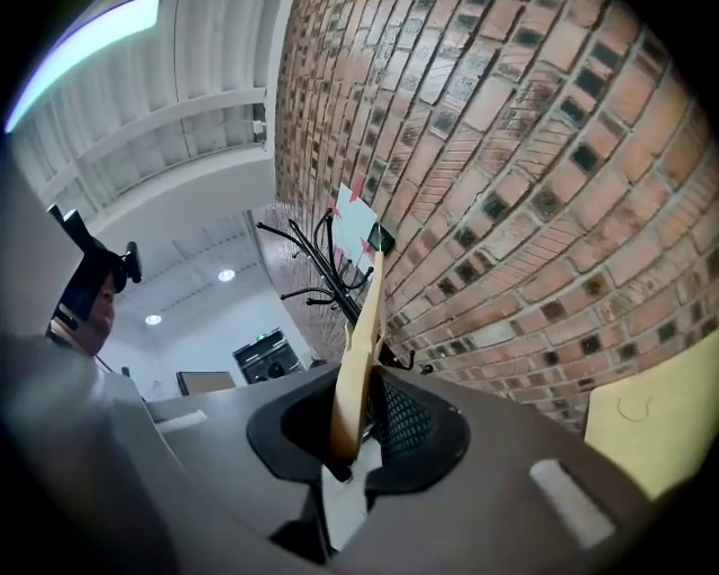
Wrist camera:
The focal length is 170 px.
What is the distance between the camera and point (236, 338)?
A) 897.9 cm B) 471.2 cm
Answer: B)
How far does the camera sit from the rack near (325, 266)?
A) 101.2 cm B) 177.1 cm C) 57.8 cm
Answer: C)
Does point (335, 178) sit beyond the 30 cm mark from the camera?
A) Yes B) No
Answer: A)
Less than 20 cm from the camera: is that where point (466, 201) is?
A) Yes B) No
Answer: B)
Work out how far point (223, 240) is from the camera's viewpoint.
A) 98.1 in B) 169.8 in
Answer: B)
